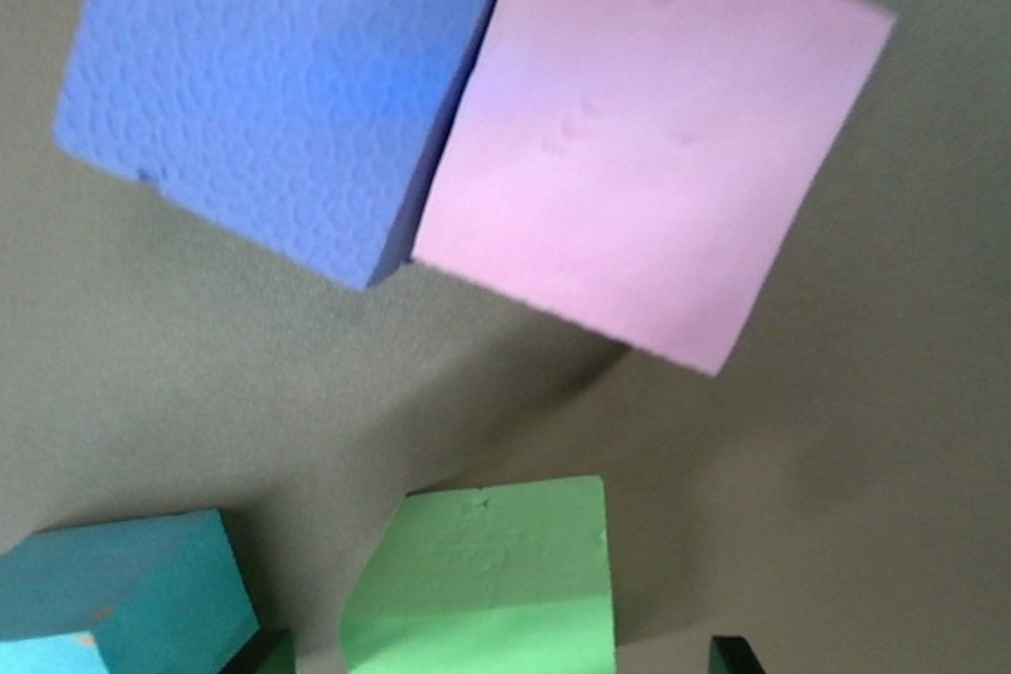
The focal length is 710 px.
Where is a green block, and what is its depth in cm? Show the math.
Location: (478, 614)
Opposite edges: (347, 662), (615, 644)
Span in pixels = √((615 − 347)² + (662 − 644)²) = 269 px
Physical span ≈ 5.8 cm
Distance from the camera = focal length × physical span / span in pixels = 710 × 5.8 / 269 = 15.3 cm
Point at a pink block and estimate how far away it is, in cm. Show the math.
Location: (656, 108)
Opposite edges: (477, 65), (803, 193)
Span in pixels = √((803 − 477)² + (193 − 65)²) = 350 px
Physical span ≈ 5.8 cm
Distance from the camera = focal length × physical span / span in pixels = 710 × 5.8 / 350 = 11.8 cm
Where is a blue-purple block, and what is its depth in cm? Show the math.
Location: (280, 97)
Opposite edges: (84, 10), (445, 131)
Span in pixels = √((445 − 84)² + (131 − 10)²) = 381 px
Physical span ≈ 6.0 cm
Distance from the camera = focal length × physical span / span in pixels = 710 × 6.0 / 381 = 11.2 cm
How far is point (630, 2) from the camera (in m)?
0.11
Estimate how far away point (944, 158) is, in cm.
17.0
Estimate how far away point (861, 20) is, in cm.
10.8
